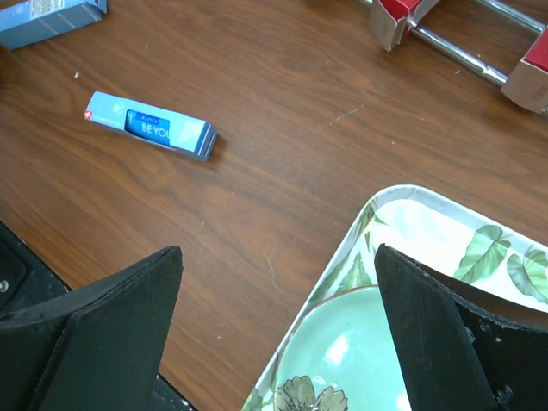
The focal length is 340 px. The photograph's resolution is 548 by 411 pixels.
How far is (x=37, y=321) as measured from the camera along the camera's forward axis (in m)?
0.066

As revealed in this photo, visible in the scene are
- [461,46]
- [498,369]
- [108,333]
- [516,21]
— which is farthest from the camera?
[461,46]

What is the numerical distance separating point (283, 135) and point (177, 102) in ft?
0.480

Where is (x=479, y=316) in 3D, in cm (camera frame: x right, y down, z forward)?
(4.4, 2.4, 7.0)

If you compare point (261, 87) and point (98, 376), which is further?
point (261, 87)

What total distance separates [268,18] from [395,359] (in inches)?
15.63

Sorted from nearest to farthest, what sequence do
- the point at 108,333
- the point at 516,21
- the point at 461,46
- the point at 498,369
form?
1. the point at 498,369
2. the point at 108,333
3. the point at 516,21
4. the point at 461,46

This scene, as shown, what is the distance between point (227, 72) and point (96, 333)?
1.243ft

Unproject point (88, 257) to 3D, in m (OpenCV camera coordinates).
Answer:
(-0.222, 0.062, 0.406)

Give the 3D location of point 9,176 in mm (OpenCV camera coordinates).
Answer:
(-358, -40, 462)

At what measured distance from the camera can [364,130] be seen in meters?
0.353

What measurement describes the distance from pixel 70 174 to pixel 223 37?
262 millimetres

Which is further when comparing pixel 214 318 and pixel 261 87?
pixel 261 87

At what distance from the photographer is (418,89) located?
347mm

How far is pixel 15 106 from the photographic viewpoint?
0.487 meters

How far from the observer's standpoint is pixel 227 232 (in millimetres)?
368

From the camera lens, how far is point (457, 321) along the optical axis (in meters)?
0.078

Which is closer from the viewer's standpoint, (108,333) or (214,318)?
(108,333)

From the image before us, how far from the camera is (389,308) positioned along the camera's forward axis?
128 millimetres

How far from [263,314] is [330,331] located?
0.238 feet

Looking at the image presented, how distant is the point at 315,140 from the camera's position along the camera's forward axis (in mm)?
364

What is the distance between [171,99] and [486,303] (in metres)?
0.415

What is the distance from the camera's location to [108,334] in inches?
3.46
